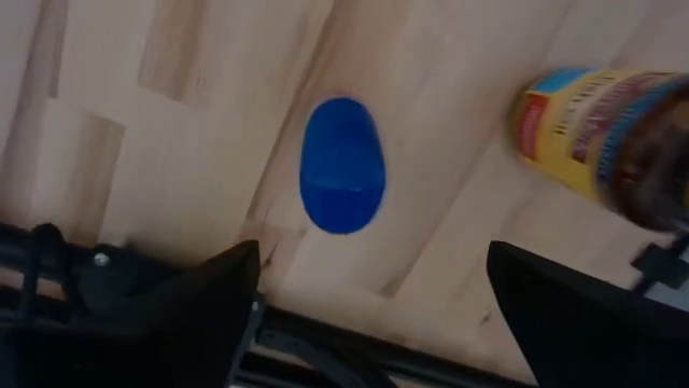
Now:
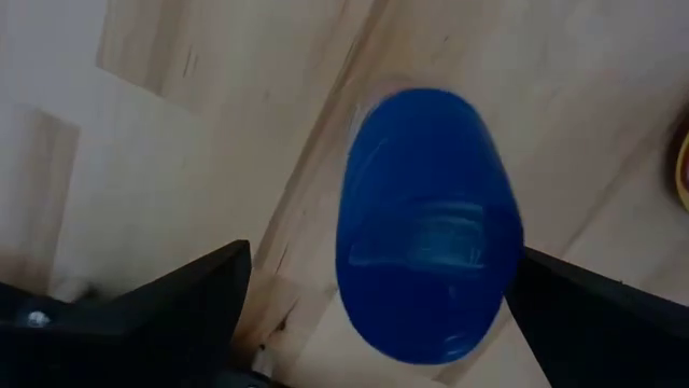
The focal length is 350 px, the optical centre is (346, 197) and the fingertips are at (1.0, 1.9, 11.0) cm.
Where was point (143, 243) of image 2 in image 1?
[169, 207]
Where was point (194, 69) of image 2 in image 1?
[204, 81]
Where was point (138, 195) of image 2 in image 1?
[165, 173]
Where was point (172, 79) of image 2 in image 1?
[189, 89]
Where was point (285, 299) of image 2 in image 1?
[271, 240]
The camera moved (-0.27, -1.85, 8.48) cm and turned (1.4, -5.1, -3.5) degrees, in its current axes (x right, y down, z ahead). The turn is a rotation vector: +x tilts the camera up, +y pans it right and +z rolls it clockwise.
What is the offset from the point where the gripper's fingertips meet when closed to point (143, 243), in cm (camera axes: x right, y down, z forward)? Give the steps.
Same point in image 1: (169, 207)
Lens distortion: small
With the camera's turn undone = (169, 207) rotated by (-1.4, 5.1, 3.5) degrees = (206, 206)
Parallax in x = 206 - 143 = 63 px
Pixels from centre = 206 - 346 = -140 px
Depth = (focal length * move right - pixels from centre * move ahead) / parallax = (350 * (-0.27) - (-140) * 8.48) / 63 = (-94.5 - (-1187.2)) / 63 = 1092.7 / 63 = 17.3 cm
Right of the camera = (x - centre x) * depth / focal length = (143 - 346) * 17.3 / 350 = -10.0 cm
Down from the camera = (y - centre y) * depth / focal length = (243 - 197) * 17.3 / 350 = 2.3 cm
From the fingertips = (right, down, depth) - fingertips = (-10.0, 2.3, 17.3) - (1.0, 1.9, 11.0) = (-11.0, 0.4, 6.3) cm
Would the fingertips close on that exact spot? no
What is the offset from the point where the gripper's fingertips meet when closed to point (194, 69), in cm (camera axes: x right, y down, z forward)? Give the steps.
Same point in image 1: (204, 81)
Lens distortion: small
With the camera's turn undone = (204, 81) rotated by (-1.4, 5.1, 3.5) degrees = (247, 87)
Parallax in x = 247 - 194 = 53 px
Pixels from centre = 247 - 346 = -99 px
Depth = (focal length * move right - pixels from centre * move ahead) / parallax = (350 * (-0.27) - (-99) * 8.48) / 53 = (-94.5 - (-839.52)) / 53 = 745.02 / 53 = 14.1 cm
Right of the camera = (x - centre x) * depth / focal length = (194 - 346) * 14.1 / 350 = -6.1 cm
Down from the camera = (y - centre y) * depth / focal length = (69 - 197) * 14.1 / 350 = -5.2 cm
From the fingertips = (right, down, depth) - fingertips = (-6.1, -5.2, 14.1) - (1.0, 1.9, 11.0) = (-7.1, -7.1, 3.1) cm
Would the fingertips close on that exact spot? no
